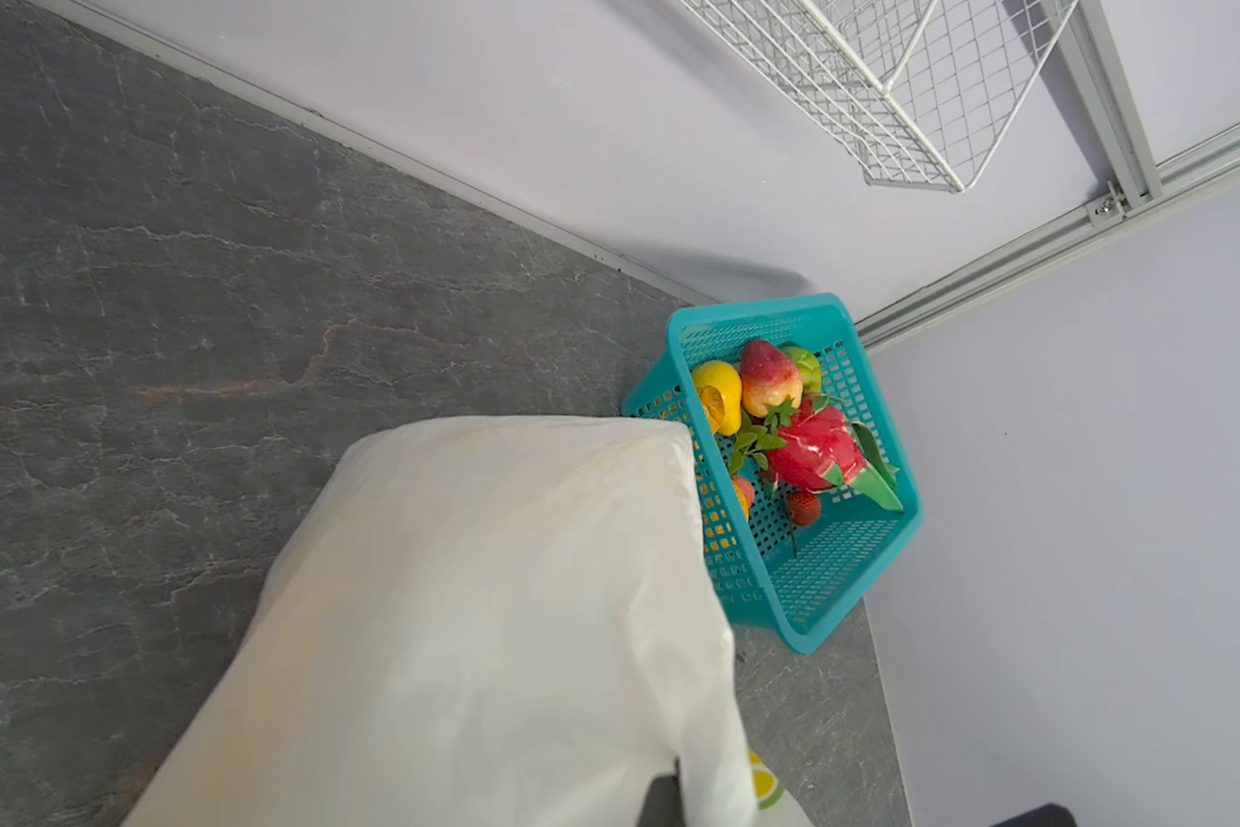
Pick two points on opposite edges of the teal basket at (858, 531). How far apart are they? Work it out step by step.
Physical size ≈ 27.1 cm
Edges: (706, 306), (857, 602)
Size in pixels = √((857 - 706)² + (602 - 306)²) = 332 px
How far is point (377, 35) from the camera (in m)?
0.400
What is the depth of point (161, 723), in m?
0.277
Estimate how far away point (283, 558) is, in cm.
32.0
